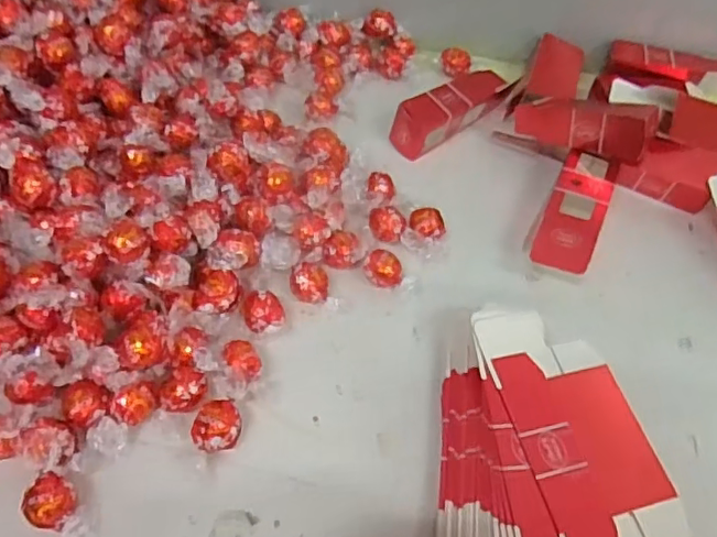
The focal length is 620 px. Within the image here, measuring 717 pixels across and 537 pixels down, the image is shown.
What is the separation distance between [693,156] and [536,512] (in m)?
0.345

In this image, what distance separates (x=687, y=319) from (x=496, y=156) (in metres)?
0.217

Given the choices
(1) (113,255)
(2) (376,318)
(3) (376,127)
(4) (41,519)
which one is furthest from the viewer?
(3) (376,127)

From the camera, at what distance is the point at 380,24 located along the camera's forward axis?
24.73 inches

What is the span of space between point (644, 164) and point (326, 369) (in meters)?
0.333

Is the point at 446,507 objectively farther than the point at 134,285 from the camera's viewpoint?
No

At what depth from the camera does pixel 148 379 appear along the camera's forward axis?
1.349 ft

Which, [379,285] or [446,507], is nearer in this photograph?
[446,507]

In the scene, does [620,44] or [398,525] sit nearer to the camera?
[398,525]

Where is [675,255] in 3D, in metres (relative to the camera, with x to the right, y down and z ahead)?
(0.269, -0.011, 0.515)

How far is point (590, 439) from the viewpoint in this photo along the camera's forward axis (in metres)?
0.371

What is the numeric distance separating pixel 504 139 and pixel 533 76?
0.081 m

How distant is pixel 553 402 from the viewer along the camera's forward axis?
1.260 feet

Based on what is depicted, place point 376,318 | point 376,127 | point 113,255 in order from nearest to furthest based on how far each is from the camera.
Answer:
point 113,255
point 376,318
point 376,127

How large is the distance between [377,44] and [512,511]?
46.9 cm

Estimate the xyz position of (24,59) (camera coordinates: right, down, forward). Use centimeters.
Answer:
(-26.1, -16.3, 49.6)

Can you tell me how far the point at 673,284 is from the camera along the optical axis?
1.628 ft

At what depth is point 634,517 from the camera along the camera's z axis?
346 millimetres

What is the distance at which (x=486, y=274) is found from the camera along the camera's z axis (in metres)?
0.495

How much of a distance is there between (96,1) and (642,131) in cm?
46.6

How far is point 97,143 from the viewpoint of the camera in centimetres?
50.9

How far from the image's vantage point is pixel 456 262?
0.502 m

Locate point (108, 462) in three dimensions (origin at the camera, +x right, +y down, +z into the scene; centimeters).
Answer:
(-15.7, 12.2, 39.6)
